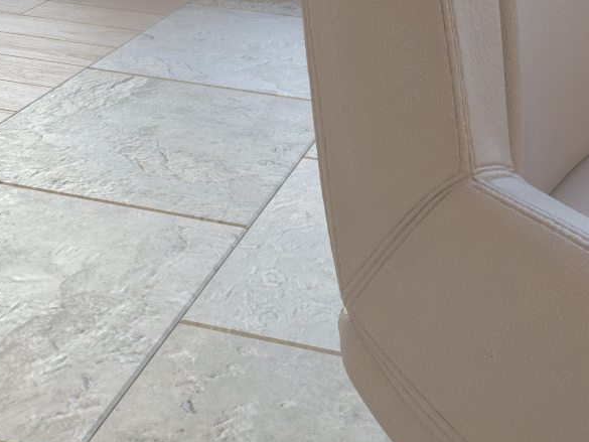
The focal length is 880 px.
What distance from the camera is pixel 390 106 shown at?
699mm

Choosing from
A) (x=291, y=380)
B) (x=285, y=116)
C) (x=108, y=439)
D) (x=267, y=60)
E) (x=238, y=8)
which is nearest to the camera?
(x=108, y=439)

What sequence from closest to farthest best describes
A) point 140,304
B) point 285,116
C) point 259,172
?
point 140,304 → point 259,172 → point 285,116

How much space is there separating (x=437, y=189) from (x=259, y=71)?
6.15ft

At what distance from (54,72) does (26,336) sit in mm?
1230

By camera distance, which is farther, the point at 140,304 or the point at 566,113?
the point at 140,304

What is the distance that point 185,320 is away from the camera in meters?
1.41

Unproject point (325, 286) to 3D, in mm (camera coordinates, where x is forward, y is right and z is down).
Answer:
(1523, 54, 111)

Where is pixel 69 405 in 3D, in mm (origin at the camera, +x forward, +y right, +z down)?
(1207, -316, 254)

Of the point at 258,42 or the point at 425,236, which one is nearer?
the point at 425,236

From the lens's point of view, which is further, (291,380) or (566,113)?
(291,380)

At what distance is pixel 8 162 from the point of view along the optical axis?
1924 millimetres

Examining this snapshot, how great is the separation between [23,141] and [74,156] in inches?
5.6

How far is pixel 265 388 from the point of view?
1260mm

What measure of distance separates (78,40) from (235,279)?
1395 mm

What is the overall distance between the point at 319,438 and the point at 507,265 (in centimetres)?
61

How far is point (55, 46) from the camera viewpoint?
8.61 feet

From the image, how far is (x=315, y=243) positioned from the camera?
5.45 feet

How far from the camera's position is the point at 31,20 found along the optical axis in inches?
112

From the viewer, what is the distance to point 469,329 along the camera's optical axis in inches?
25.5

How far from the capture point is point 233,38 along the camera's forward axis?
2.76 meters

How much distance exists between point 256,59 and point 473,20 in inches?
75.9

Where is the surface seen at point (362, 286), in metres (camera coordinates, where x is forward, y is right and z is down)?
(0.76, 0.06, 0.06)
